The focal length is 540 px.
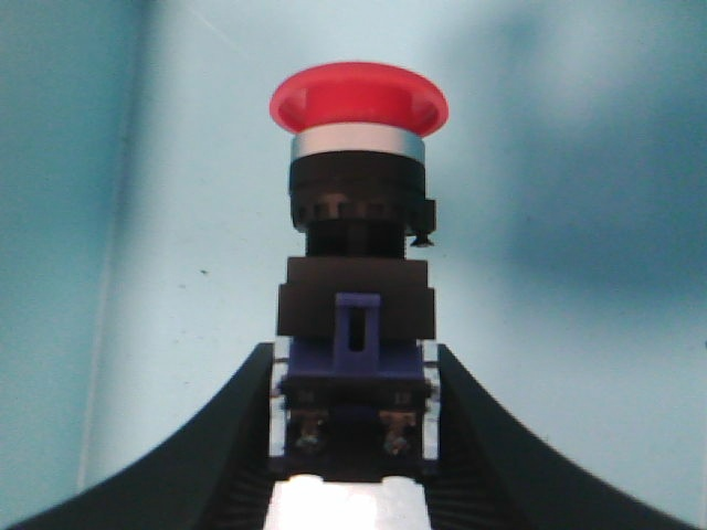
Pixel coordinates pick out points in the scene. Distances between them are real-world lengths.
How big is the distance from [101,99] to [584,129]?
183 millimetres

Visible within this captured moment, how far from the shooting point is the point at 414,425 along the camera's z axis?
0.085 meters

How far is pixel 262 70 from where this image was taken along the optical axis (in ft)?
0.748

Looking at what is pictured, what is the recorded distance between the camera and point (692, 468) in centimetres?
18.8

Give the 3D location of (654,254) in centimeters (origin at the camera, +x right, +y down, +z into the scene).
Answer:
(10.8, 0.1, 19.4)

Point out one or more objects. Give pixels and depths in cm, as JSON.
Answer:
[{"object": "red button", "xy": [357, 222], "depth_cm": 10.8}, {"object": "box", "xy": [576, 331], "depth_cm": 19.8}]

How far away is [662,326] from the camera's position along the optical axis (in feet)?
0.631

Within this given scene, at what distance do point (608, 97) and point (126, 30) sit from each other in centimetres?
18.8

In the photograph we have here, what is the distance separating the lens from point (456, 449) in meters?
0.075

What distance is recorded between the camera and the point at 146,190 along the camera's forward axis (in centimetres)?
23.4

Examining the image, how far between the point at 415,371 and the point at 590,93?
5.97 inches

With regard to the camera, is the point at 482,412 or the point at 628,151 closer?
the point at 482,412

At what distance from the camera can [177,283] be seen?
0.752 ft

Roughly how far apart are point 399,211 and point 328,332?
0.028m

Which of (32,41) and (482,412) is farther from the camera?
(32,41)

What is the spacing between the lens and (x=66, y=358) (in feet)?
0.675

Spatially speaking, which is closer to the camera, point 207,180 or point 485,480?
point 485,480

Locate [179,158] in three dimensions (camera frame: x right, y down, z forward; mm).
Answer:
(-73, -40, 234)
